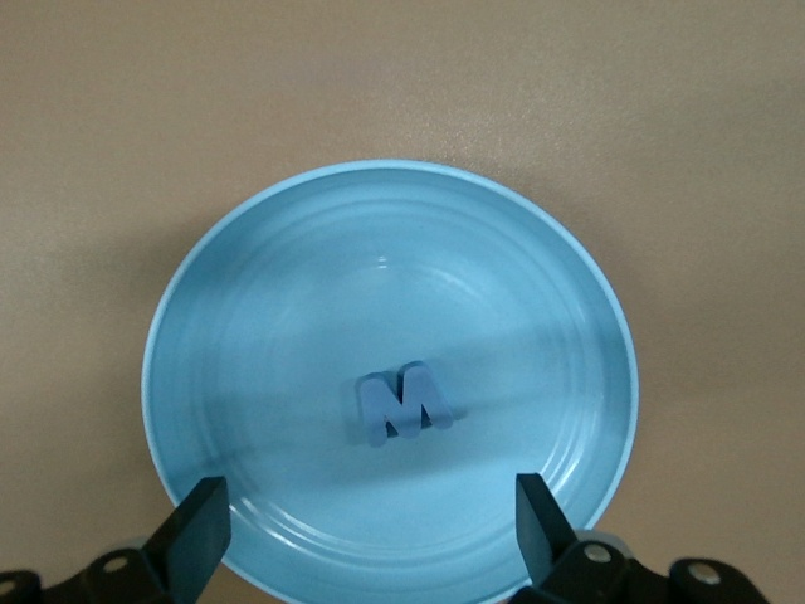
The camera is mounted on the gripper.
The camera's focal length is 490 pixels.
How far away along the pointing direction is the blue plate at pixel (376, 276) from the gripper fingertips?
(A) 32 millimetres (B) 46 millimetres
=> B
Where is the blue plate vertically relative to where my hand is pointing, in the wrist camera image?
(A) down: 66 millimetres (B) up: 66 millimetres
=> B
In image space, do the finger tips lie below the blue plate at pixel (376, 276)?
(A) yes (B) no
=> A
